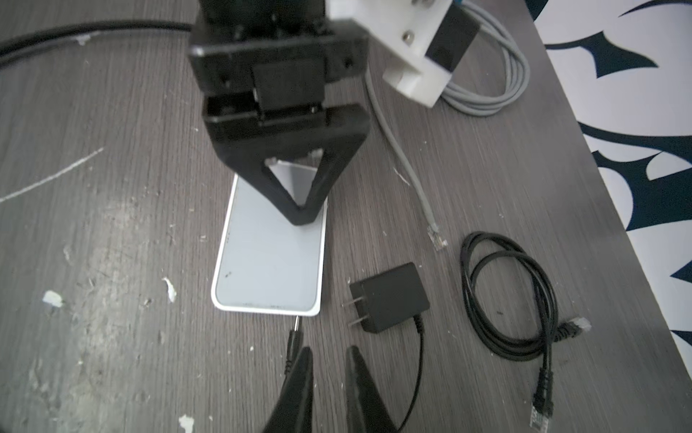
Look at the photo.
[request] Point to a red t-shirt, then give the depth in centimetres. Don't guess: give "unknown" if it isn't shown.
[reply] unknown
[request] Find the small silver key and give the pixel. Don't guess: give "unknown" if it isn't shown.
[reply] unknown
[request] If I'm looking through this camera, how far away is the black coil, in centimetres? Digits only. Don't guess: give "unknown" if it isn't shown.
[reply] 24.0
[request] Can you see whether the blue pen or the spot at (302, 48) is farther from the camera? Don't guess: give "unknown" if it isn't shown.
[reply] unknown
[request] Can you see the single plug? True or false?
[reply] true
